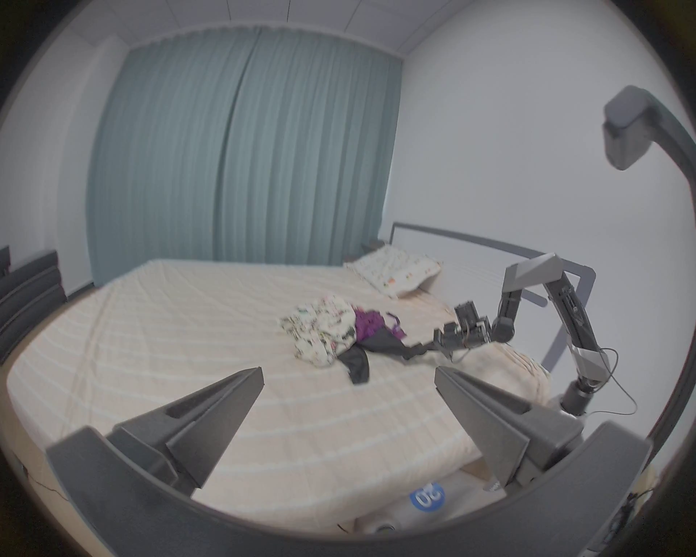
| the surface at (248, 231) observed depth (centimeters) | 156.9 |
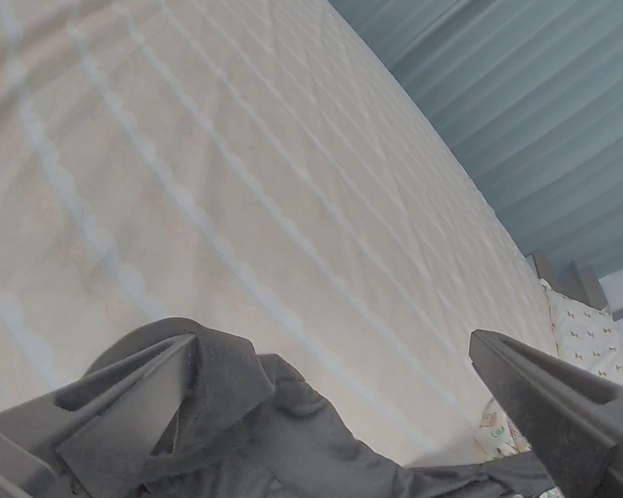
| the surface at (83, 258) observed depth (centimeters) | 17.0 |
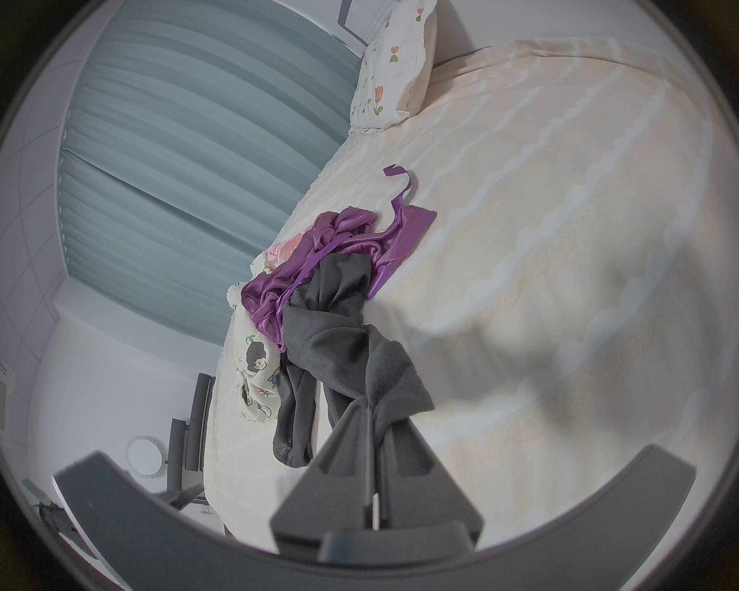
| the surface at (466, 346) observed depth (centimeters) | 13.1 |
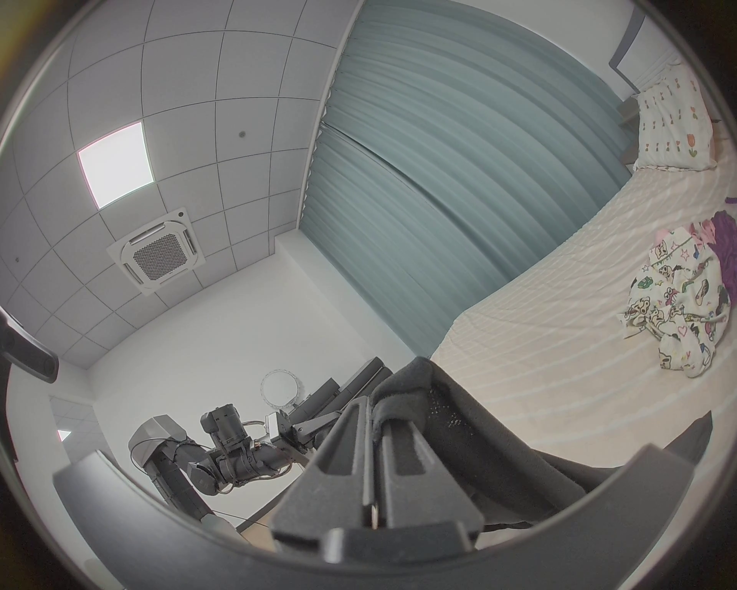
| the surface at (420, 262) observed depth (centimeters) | 201.0 |
